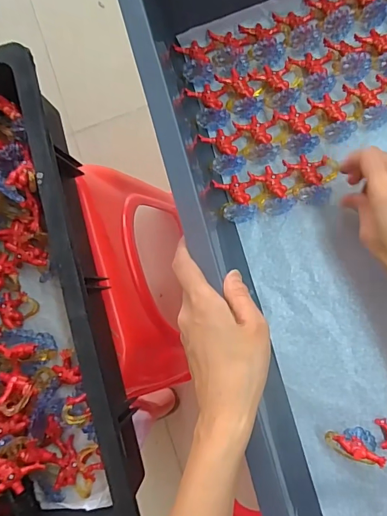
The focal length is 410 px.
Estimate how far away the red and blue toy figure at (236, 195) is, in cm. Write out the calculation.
Endpoints: (235, 175), (235, 223)
True size ≈ 5.0 cm
Size in the image = 223 - 175 = 48 px
Distance = focal length · true size / size in the image = 410 · 5.0 / 48 = 42.7 cm
